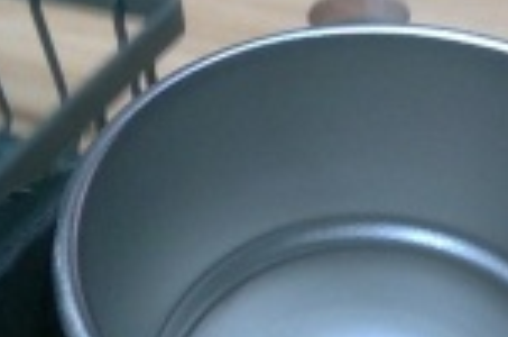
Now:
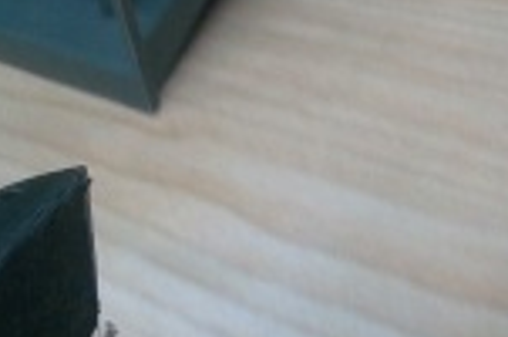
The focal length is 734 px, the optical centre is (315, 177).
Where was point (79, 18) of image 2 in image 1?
out of view
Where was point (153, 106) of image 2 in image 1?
out of view
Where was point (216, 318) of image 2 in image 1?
out of view
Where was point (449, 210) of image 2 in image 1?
out of view
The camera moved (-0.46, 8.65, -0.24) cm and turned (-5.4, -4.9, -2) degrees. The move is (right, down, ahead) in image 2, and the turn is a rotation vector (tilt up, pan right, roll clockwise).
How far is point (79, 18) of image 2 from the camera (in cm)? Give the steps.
In image 1: out of view, so can't triangulate
Depth by eye ~ 20.4 cm
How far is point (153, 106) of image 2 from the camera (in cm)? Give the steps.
In image 1: out of view, so can't triangulate
Depth by eye ~ 19.7 cm
